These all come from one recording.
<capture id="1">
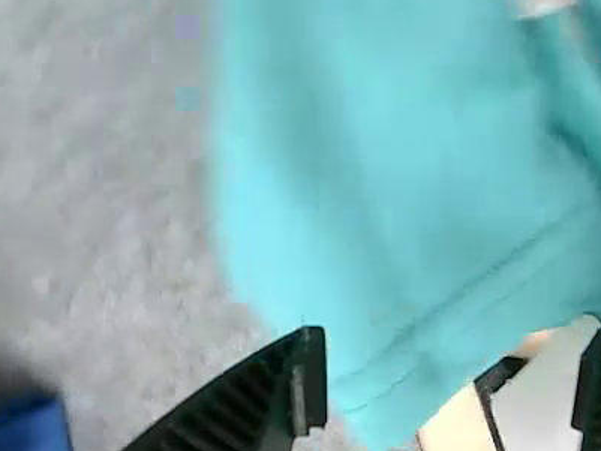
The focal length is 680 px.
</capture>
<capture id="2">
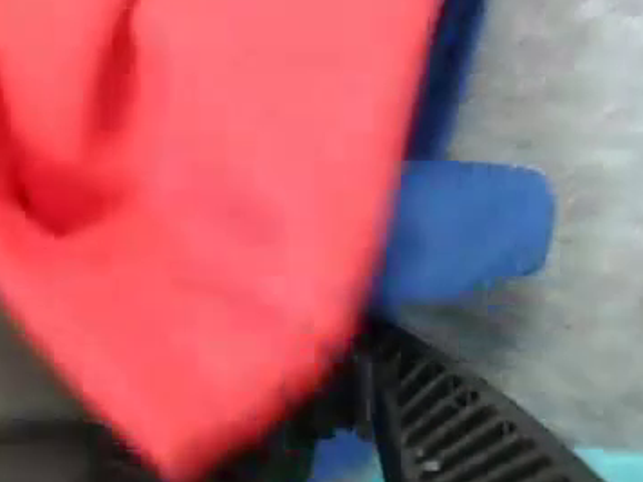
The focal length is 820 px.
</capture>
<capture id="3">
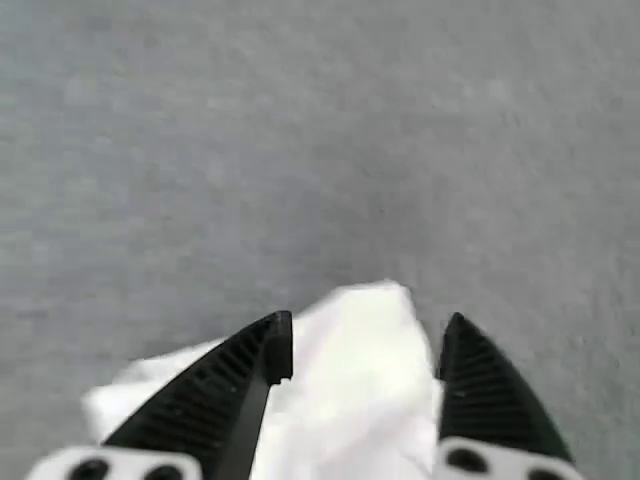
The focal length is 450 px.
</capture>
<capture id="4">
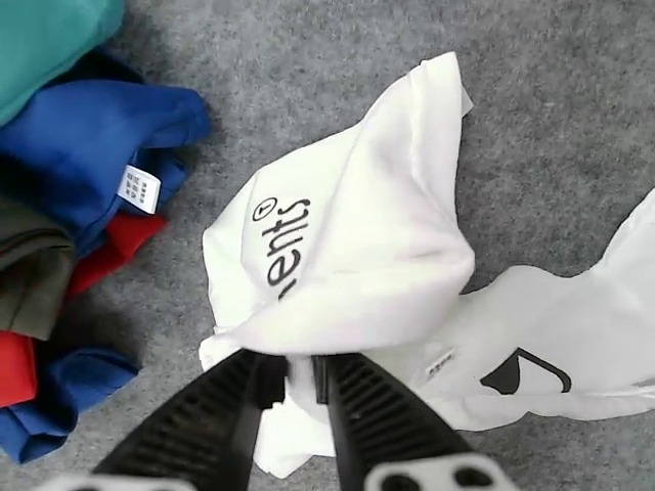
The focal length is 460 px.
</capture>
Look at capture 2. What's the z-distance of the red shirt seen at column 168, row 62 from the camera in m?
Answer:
Around 0.10 metres.
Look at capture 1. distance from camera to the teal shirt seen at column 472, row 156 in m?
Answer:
Around 0.19 metres.
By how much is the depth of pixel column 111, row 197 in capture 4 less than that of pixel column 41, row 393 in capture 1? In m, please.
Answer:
0.06 metres.
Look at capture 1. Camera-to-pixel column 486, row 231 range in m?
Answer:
Around 0.20 metres.
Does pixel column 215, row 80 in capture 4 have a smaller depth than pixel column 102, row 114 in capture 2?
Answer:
No.
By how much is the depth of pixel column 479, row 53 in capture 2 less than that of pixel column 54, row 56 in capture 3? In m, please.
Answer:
0.09 metres.
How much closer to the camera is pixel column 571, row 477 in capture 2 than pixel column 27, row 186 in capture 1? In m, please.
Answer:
0.11 metres.
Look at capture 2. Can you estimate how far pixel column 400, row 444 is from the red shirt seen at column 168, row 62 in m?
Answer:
Around 0.05 metres.
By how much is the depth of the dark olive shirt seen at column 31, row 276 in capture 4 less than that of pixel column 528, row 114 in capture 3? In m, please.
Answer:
0.18 metres.
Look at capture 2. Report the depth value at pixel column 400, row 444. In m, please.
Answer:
Around 0.10 metres.
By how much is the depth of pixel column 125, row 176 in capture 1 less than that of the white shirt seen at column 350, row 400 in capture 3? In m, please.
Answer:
0.06 metres.
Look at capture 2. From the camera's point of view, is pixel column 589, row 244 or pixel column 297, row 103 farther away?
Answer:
Pixel column 589, row 244.
